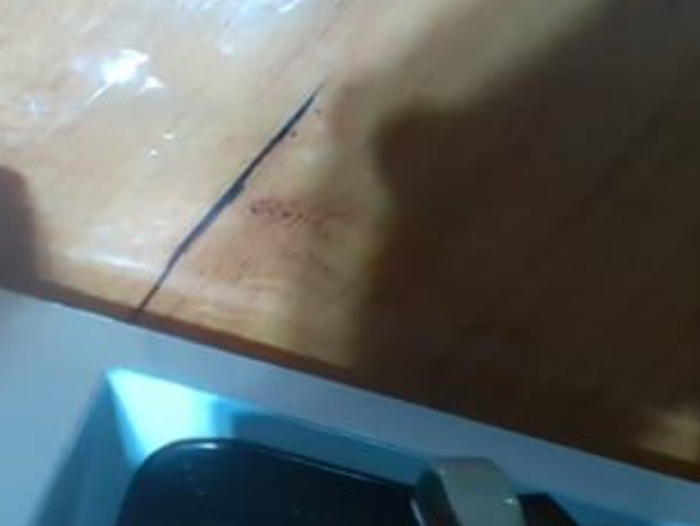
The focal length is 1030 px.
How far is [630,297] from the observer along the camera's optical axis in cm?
31.9

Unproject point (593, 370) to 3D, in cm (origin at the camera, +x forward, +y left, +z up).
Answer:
(32.5, -7.5, -3.3)

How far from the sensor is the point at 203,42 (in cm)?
29.1

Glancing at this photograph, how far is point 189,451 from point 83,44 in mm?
117

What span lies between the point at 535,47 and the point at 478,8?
2.0 centimetres

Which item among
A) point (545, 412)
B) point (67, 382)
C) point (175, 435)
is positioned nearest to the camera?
point (67, 382)

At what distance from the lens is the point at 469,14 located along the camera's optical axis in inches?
11.55

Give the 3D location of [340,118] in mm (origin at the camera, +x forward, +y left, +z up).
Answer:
(299, 3, 41)

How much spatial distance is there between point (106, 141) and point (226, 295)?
0.187ft

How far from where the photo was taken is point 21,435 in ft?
0.689

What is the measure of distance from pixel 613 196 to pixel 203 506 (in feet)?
0.491

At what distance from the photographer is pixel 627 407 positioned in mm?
329

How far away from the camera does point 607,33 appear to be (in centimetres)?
29.7

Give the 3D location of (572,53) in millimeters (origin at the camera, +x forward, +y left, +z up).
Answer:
(298, -63, 59)

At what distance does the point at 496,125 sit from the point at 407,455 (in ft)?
0.330

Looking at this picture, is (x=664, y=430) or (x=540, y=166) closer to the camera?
(x=540, y=166)

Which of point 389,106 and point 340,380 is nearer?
point 389,106

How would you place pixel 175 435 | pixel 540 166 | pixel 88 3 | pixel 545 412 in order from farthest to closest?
pixel 545 412
pixel 540 166
pixel 88 3
pixel 175 435

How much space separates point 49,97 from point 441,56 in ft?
0.366

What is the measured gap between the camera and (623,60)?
11.78 inches

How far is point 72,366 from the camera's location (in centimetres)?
24.9

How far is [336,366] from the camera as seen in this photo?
319 millimetres

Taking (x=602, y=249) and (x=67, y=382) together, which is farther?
(x=602, y=249)
